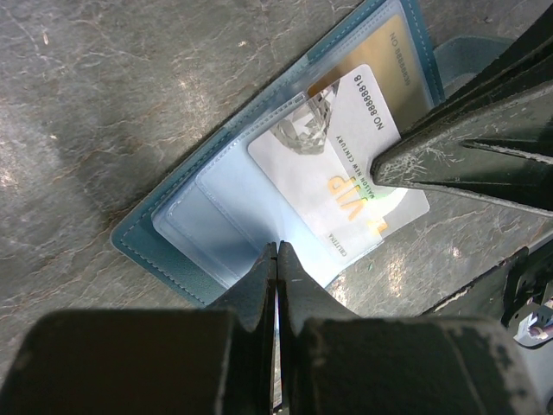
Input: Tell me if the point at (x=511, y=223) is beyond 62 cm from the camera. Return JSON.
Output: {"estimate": false}
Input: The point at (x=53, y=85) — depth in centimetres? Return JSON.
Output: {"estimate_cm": 9.9}
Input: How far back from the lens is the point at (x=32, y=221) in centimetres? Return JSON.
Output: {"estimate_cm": 10.9}
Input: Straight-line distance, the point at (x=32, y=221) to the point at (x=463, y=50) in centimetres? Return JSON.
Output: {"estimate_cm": 20.5}
